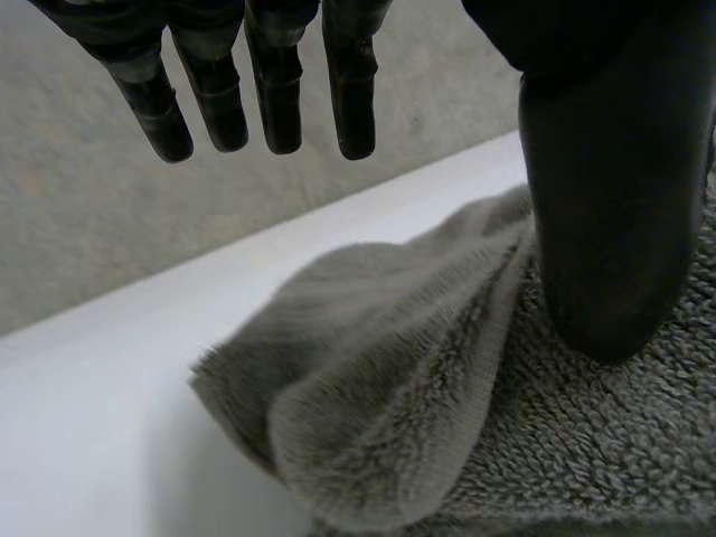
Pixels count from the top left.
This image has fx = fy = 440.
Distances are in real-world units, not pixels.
Input: Report the point-to-point distance between the point at (378, 206) and the point at (472, 27). Write numbers in words.
Output: thirty-eight centimetres
Input: Along the viewing direction, how far away is the point at (195, 280)? Write numbers in words.
Output: fifty-one centimetres
Input: What is the true 3D distance from the point at (195, 280) to the point at (111, 217)? Write numbers in words.
Output: fourteen centimetres
Input: need distance the point at (517, 139) to the point at (53, 257)
Write numbers in words.
Output: seventy-one centimetres
Input: whether the point at (53, 257) is farther from the viewer than the point at (472, 27)
True or false?
Output: false
Input: What's the depth of the point at (138, 203) in this frame? Write numbers in words.
Output: fifty-four centimetres
Input: checking depth order, the point at (111, 217) or the point at (517, 139) nearer the camera?
Output: the point at (111, 217)
